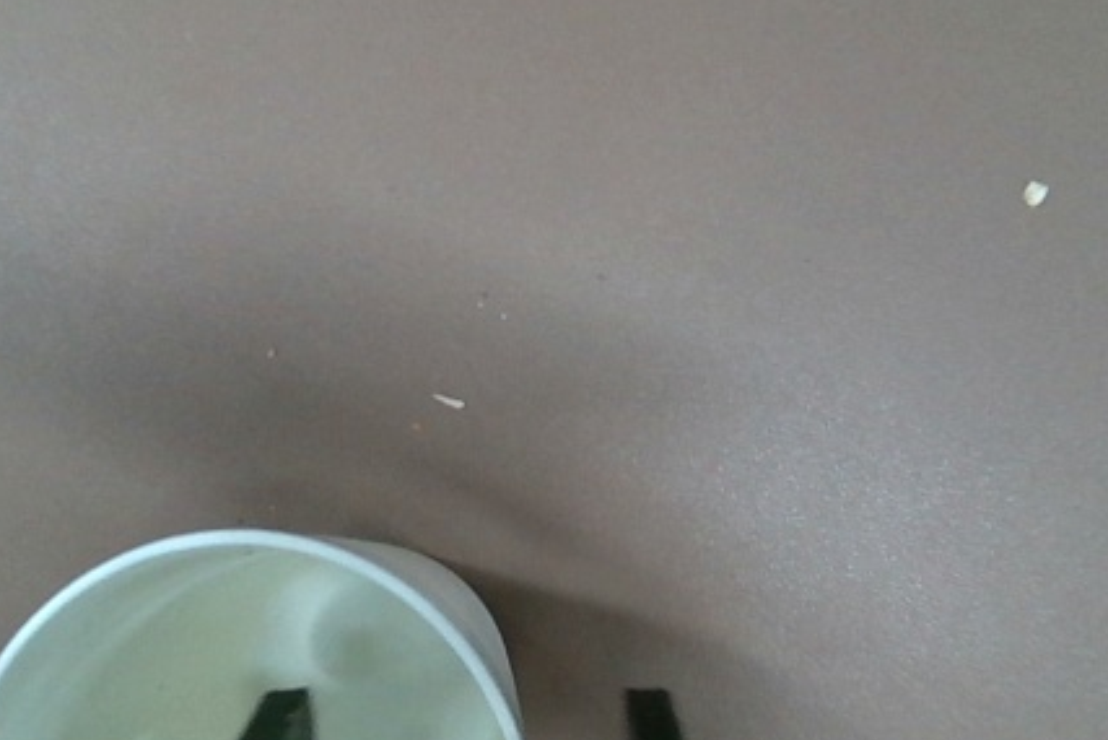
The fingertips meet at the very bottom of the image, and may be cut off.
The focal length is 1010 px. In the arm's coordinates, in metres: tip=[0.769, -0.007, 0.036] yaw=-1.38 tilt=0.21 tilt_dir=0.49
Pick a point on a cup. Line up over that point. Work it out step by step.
Cup: at (107, 712)
Going straight down, the gripper lands at: (488, 683)
Gap right in the image ≈ -0.056 m
Gap up in the image ≈ 0.006 m, ignoring height (the point only appears below the landing spot because of the viewpoint)
Image right, in the arm's axes = (cos(yaw), sin(yaw)) = (cos(-1.38), sin(-1.38)) = (0.190, -0.982)
Image up, in the arm's axes = (-sin(yaw), cos(yaw)) = (0.982, 0.190)
Move = gap right × image right + gap up × image up = -0.056 × (0.190, -0.982) + 0.006 × (0.982, 0.190) = (-0.005, 0.056) m
New position = tip + move = (0.769, -0.007) + (-0.005, 0.056) = (0.764, 0.049) m
Distance to move = √((-0.005)² + 0.056²) = 0.056 m
Already lined up (within 0.02 m)? 0.056 ≥ 0.02, so no
